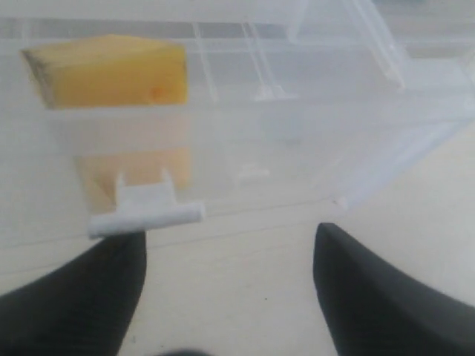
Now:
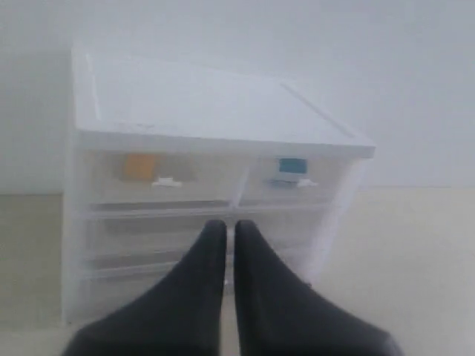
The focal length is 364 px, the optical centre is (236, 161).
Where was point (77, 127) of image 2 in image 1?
out of view
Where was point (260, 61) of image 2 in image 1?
out of view
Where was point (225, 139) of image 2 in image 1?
out of view
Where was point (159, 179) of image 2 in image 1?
out of view
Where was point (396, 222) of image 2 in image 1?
out of view
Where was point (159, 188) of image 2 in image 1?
out of view
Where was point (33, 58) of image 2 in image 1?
out of view
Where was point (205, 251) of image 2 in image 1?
on the gripper
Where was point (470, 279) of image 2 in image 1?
out of view
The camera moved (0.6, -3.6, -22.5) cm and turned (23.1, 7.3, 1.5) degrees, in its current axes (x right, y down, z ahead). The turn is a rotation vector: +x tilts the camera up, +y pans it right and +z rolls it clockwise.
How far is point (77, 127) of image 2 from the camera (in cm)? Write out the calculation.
Match in image 1: out of view, so can't triangulate
Depth by eye ≈ 31.1 cm
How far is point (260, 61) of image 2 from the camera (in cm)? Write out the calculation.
Match in image 1: out of view, so can't triangulate
Depth by eye ≈ 59.4 cm
